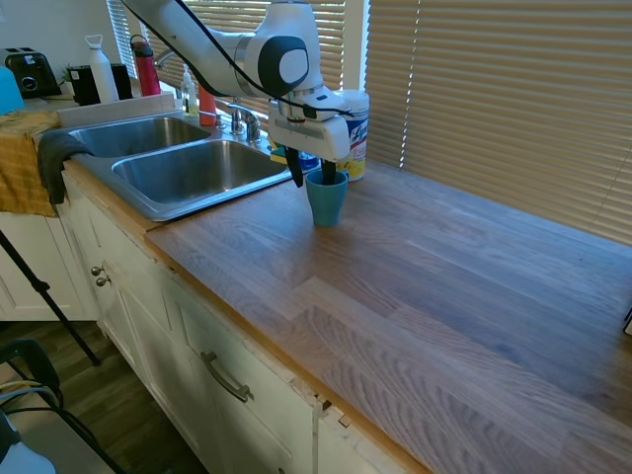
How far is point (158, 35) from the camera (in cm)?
54.4
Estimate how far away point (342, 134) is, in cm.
67.4
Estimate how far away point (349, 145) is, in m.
0.693
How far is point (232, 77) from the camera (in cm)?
59.2
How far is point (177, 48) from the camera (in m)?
0.568
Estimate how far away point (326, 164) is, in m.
0.730
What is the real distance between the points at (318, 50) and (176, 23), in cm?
22.4
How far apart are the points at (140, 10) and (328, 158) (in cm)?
35.7
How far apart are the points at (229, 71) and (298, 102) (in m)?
0.127
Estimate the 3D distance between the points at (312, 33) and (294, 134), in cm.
18.3
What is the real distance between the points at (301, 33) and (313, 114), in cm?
12.2
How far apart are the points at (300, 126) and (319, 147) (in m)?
0.057
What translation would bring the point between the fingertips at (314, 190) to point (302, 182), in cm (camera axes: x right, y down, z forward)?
-2.6, -2.0, 2.4
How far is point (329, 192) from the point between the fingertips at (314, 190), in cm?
5.1
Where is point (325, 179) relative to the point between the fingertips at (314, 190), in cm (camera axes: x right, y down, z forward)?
2.1, -1.3, -6.5
